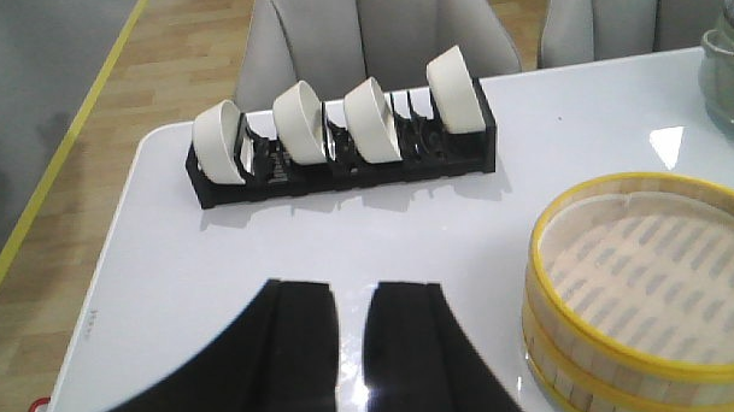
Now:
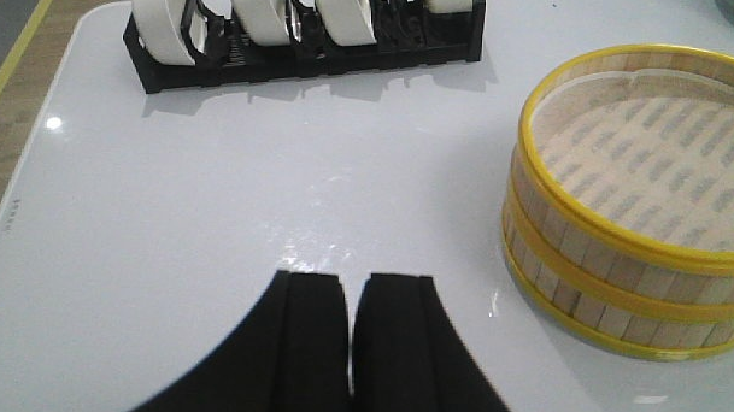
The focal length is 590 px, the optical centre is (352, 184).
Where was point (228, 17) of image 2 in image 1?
[272, 139]
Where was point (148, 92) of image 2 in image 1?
[204, 207]
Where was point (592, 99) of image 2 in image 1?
[593, 217]
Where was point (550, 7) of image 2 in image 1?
[556, 120]
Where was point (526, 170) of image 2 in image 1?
[537, 287]
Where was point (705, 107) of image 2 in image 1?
[693, 225]
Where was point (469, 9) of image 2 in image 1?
[482, 129]
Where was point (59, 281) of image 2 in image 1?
[133, 386]
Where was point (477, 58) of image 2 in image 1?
[493, 169]
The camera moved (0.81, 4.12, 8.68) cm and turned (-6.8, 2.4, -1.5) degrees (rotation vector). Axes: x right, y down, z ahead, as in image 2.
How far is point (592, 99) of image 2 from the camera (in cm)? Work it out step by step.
Match in image 1: (593, 217)
Lens distortion: small
Corrected for the turn = (593, 217) rotated by (6.8, -2.4, 1.5) degrees = (565, 153)
Parallax in y = 153 − 99 = 54 px
Pixels from centre = 153 − 184 = -31 px
Depth = (focal length × move down − pixels from centre × move ahead) / parallax = (590 × 4.12 − (-31) × 8.68) / 54 = (2430.8 − (-269.08)) / 54 = 2699.88 / 54 = 50.0 cm
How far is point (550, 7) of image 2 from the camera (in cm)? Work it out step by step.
Match in image 1: (556, 120)
Lens distortion: small
Corrected for the turn = (556, 120) rotated by (6.8, -2.4, 1.5) degrees = (535, 54)
Parallax in y = 54 − 7 = 47 px
Pixels from centre = 54 − 184 = -130 px
Depth = (focal length × move down − pixels from centre × move ahead) / parallax = (590 × 4.12 − (-130) × 8.68) / 47 = (2430.8 − (-1128.4)) / 47 = 3559.2 / 47 = 75.7 cm
